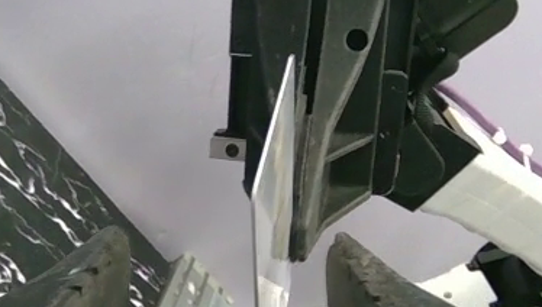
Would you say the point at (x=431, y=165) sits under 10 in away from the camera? no
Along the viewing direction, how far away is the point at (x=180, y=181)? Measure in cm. 79.1
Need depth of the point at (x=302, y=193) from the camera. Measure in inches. 7.5
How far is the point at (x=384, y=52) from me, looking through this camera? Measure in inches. 10.2
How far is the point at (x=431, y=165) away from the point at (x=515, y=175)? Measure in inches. 3.5
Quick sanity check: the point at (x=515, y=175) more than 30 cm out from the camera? yes
